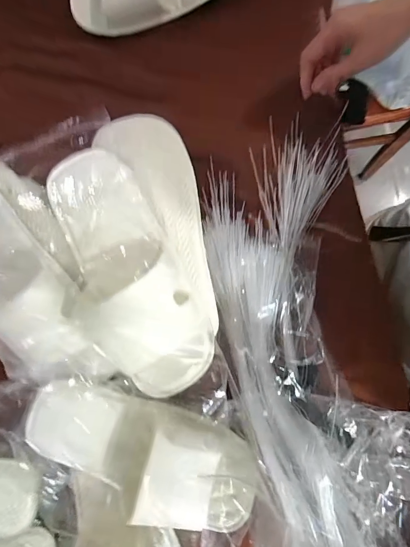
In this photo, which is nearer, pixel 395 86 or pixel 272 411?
pixel 272 411

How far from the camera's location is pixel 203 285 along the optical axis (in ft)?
1.246

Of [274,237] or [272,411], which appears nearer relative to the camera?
[272,411]

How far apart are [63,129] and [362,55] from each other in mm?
334

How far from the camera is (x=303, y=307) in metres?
0.389

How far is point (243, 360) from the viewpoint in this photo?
378 millimetres

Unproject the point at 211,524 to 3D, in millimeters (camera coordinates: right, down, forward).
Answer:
(8, 277, 366)

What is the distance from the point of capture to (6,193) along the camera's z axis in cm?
37.1

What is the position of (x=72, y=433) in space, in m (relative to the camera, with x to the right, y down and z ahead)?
(-0.146, 0.176, 0.365)

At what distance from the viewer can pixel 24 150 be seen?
1.207ft

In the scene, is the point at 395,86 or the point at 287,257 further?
the point at 395,86

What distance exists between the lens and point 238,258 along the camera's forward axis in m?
0.407

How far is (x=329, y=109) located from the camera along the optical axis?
45.3cm

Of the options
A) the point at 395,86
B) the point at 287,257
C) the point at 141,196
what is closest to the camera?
the point at 141,196

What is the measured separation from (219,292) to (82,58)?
1.265ft

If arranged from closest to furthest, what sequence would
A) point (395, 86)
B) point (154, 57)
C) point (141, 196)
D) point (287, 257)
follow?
1. point (141, 196)
2. point (287, 257)
3. point (154, 57)
4. point (395, 86)

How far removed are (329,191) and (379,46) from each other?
0.506 feet

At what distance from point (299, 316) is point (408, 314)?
0.711 ft

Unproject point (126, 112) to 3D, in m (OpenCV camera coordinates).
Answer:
(-0.110, -0.225, 0.463)

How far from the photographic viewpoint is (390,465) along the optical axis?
0.362m

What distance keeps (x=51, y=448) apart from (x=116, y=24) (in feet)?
1.812

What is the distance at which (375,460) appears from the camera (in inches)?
14.06

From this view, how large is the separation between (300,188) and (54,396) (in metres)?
0.379
